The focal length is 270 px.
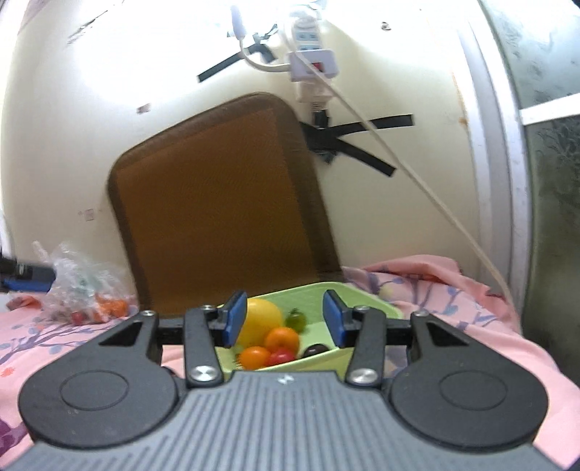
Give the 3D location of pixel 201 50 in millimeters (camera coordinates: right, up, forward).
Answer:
(-149, 331, 391)

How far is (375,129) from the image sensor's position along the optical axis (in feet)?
1.228

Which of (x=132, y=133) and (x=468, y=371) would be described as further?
(x=132, y=133)

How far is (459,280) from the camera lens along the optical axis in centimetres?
31.9

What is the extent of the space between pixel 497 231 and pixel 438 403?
0.421 m

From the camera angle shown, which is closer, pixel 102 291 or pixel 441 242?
pixel 441 242

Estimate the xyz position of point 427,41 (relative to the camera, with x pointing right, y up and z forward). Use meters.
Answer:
(0.247, 0.331, 0.328)

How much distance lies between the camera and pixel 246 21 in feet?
1.209

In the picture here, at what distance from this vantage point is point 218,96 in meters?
0.401

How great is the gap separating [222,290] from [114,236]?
10.59 inches

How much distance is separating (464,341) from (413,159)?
374 millimetres

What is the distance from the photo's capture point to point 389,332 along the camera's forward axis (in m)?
0.087

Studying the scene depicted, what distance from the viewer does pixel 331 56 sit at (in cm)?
31.2

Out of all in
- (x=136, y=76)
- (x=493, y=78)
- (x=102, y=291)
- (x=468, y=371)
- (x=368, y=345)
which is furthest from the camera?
(x=102, y=291)

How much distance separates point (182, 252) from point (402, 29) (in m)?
0.545

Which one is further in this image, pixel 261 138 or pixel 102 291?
pixel 102 291

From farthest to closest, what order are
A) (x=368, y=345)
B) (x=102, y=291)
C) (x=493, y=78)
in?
(x=102, y=291) > (x=493, y=78) > (x=368, y=345)

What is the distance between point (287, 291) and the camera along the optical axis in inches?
13.84

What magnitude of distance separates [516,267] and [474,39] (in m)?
0.378

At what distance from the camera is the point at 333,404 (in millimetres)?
46

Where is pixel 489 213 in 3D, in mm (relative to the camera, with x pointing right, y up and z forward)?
(323, 31, 336)

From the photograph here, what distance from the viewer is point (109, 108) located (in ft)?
1.431

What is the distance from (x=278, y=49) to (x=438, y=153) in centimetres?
30.9
